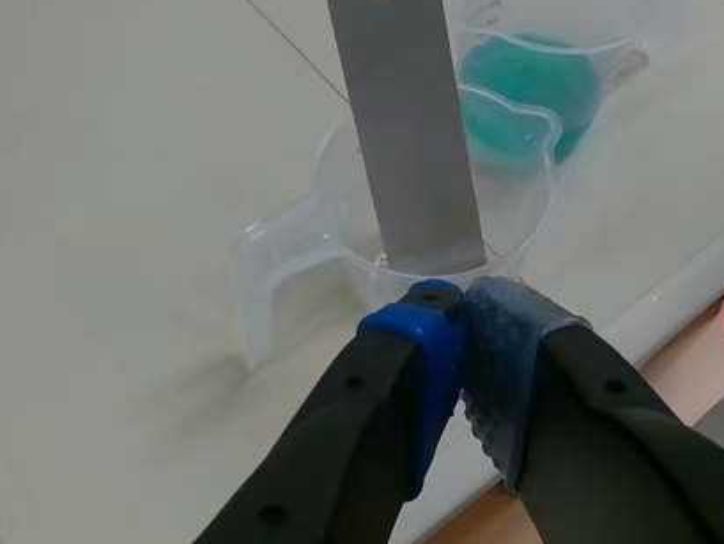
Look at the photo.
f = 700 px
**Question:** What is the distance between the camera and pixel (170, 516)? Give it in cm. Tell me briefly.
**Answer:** The camera is separated from pixel (170, 516) by 28.8 centimetres.

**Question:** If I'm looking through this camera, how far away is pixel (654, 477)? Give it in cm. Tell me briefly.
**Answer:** Pixel (654, 477) sits 7.2 centimetres from the camera.

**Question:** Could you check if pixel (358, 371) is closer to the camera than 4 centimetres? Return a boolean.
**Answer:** false

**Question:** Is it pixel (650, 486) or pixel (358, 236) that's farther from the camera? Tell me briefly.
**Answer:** Of pixel (650, 486) and pixel (358, 236), the one farther from the camera is pixel (358, 236).

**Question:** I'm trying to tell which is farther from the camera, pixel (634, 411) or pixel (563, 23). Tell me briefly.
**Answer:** Given pixel (634, 411) and pixel (563, 23), the farther one from the lens is pixel (563, 23).

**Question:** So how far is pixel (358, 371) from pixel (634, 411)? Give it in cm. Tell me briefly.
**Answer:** From pixel (358, 371) to pixel (634, 411) it is 3.7 centimetres.

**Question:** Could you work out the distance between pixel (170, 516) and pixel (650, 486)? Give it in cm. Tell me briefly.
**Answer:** Straight-line distance, pixel (170, 516) to pixel (650, 486): 25.4 centimetres.

